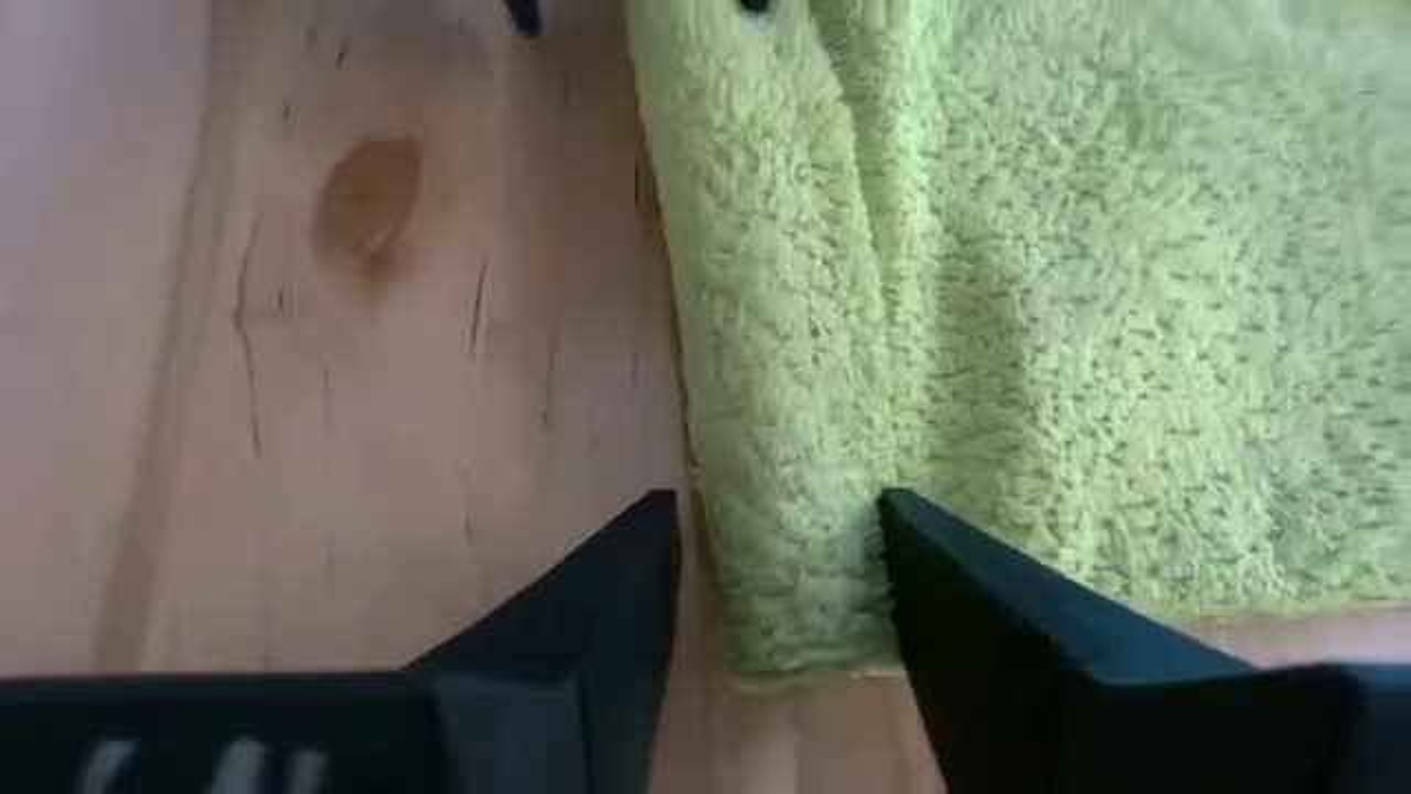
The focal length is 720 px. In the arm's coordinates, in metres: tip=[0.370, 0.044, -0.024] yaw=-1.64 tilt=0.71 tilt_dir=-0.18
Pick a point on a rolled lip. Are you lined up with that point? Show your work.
Rolled lip: at (759, 442)
Spot straight below the gripper: (778, 521)
Offset right in the image ~ -0.005 m
Offset up in the image ~ 0.009 m
Image right, in the arm's axes = (cos(yaw), sin(yaw)) = (cos(-1.64), sin(-1.64)) = (-0.069, -0.998)
Image up, in the arm's axes = (-sin(yaw), cos(yaw)) = (0.998, -0.069)
Move = offset right * image right + offset up * image up = -0.005 * (-0.069, -0.998) + 0.009 * (0.998, -0.069) = (0.009, 0.004) m
Target = tip + move = (0.370, 0.044) + (0.009, 0.004) = (0.379, 0.048) m
Length of the move = sqrt(0.009**2 + 0.004**2) = 0.010 m
Lined up (within 0.02 m)? 0.010 < 0.02, so yes
